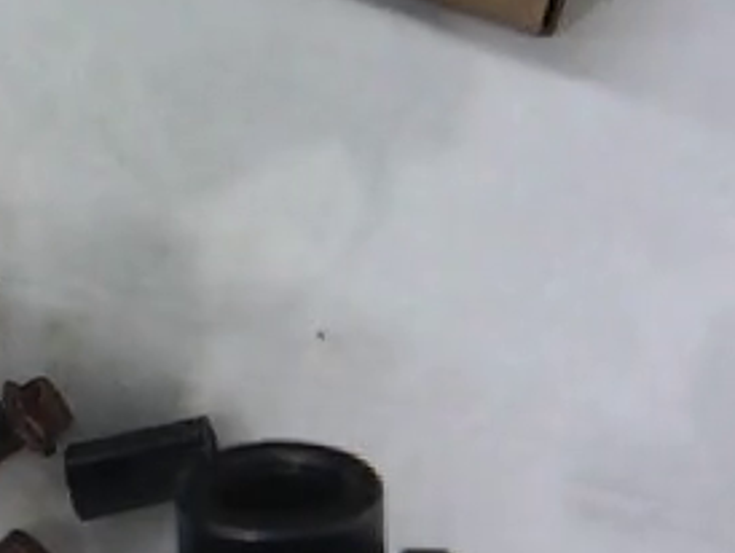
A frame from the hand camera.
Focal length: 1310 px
Question: Please tell me the depth of the spot at pixel (379, 100) as seen from the camera. Roughly is fine.
Answer: 33 centimeters

Question: How much distance separates the camera from the spot at pixel (36, 385)? Roughly is fine.
Answer: 30 centimeters

Question: Taking depth into account, what's the distance between the spot at pixel (355, 189) and the spot at pixel (462, 208)? Roughly is fine.
Answer: 3 centimeters

